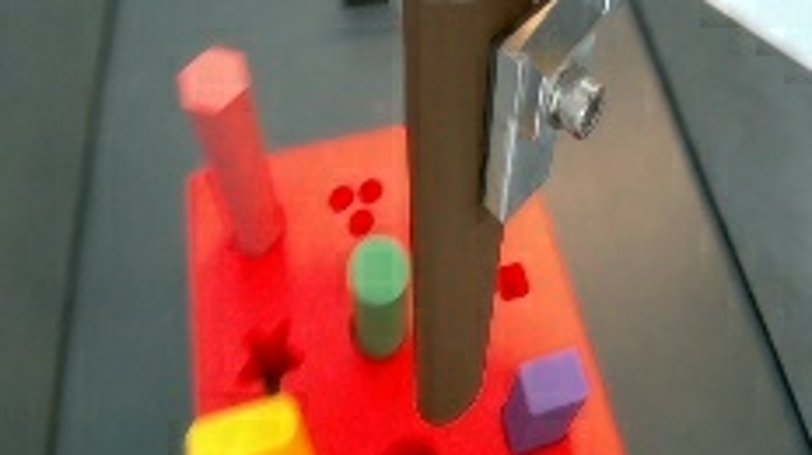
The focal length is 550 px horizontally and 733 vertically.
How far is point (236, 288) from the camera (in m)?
0.336
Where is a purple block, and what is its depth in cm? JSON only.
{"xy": [547, 393], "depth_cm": 26.9}
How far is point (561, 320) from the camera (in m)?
0.342
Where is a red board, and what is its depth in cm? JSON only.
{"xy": [285, 316], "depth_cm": 33.1}
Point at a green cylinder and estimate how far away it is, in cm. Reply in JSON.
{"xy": [379, 267], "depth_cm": 29.1}
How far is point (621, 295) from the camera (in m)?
0.409
